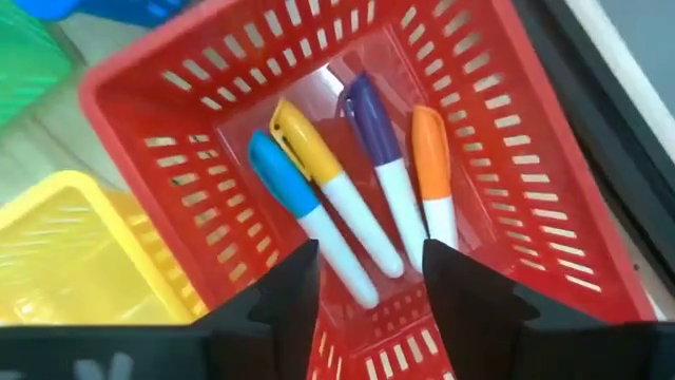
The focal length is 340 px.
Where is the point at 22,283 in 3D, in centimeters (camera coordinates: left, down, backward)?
(13.2, 3.8, -14.2)

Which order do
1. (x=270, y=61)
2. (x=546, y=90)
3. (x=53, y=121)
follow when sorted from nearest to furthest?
(x=546, y=90) → (x=270, y=61) → (x=53, y=121)

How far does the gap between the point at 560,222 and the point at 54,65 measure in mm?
191

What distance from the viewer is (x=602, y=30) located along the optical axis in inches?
5.59

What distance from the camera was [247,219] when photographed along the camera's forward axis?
13.6cm

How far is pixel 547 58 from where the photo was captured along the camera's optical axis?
128 mm

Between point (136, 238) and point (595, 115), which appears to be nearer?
point (136, 238)

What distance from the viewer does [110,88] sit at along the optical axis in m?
0.092

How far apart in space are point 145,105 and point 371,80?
0.085 meters

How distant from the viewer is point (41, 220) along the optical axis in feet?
0.334

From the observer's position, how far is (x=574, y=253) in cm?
11.2

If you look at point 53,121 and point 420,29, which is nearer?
point 420,29

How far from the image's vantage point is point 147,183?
95mm

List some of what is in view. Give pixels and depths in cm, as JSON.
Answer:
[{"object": "orange-capped marker", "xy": [431, 168], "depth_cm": 13.9}, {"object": "purple-capped marker", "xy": [381, 173], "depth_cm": 13.9}, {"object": "yellow-capped marker", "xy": [332, 185], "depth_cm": 13.8}, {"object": "blue-capped marker", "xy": [306, 215], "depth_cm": 13.7}]

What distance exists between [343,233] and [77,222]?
0.099m

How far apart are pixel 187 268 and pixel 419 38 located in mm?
113

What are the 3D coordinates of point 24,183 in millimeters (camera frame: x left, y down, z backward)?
(137, -4, -149)

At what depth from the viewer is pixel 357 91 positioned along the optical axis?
138mm
